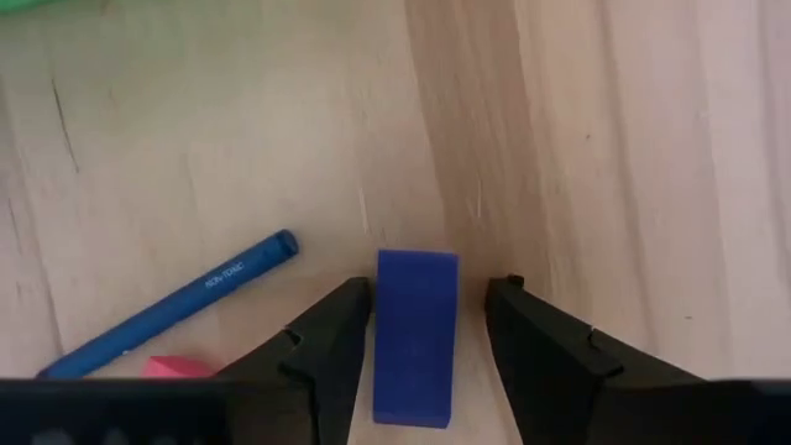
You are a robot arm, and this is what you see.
**If you slide a sheet of paper down over the printed photo from its top edge, which of the small blue eraser at pixel (418, 273) or the pink eraser at pixel (166, 366) gets hidden first?**
the small blue eraser

**Cropping away the half of the image with the pink eraser at pixel (166, 366), which half would be kept, left or right?**
right

**Starting at the small blue eraser at pixel (418, 273) in the picture, which horizontal direction leads away from the pink eraser at pixel (166, 366), right or left?**
right

**If your eyes travel down the frame, which of the pink eraser at pixel (166, 366) or the small blue eraser at pixel (418, 273) is the final one they meet?**
the pink eraser

